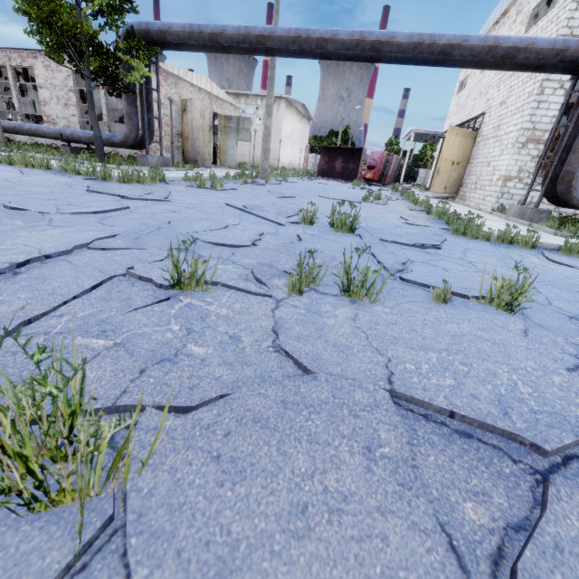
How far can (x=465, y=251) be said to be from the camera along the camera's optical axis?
191 inches

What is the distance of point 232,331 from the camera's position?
179cm

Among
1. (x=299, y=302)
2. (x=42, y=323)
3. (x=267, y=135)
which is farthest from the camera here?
(x=267, y=135)

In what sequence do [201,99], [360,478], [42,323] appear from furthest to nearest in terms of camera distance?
[201,99] > [42,323] > [360,478]

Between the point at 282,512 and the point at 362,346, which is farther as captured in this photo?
the point at 362,346

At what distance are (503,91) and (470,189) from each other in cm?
510

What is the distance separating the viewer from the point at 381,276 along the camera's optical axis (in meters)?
3.04

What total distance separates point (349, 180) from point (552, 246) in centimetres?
2567

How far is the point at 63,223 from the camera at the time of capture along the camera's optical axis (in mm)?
3520

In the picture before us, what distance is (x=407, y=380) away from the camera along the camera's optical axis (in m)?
1.46

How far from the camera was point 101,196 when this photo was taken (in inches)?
216

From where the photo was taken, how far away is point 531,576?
0.77 metres

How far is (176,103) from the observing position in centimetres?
1798

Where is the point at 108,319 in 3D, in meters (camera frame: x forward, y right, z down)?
(1.59, -1.00, 0.17)

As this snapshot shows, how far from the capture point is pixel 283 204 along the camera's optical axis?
7730 millimetres

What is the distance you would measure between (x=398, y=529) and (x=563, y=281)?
4503mm

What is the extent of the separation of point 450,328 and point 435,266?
76.0 inches

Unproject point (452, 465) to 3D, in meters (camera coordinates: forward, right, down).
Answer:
(1.12, 0.63, 0.68)

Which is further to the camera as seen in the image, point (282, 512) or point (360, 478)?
point (360, 478)

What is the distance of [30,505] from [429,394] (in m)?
1.47

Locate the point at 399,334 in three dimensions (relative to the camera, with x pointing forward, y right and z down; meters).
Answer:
(1.94, 0.74, 0.30)

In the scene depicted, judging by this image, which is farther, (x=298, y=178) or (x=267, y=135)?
(x=298, y=178)

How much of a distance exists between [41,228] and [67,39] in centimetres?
1197
